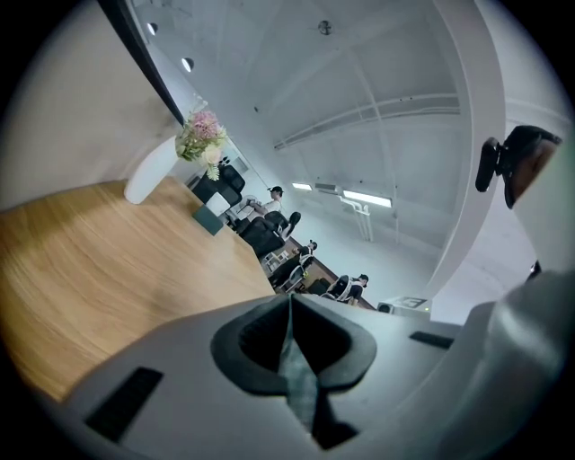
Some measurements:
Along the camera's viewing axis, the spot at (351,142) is 8.2ft out.
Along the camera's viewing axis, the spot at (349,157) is 9.3ft out.
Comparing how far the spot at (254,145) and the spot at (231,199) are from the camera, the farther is the spot at (254,145).
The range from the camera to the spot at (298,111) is 9.5ft.
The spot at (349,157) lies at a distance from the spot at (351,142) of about 1.3ft.
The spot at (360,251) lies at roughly 11.2ft from the camera.
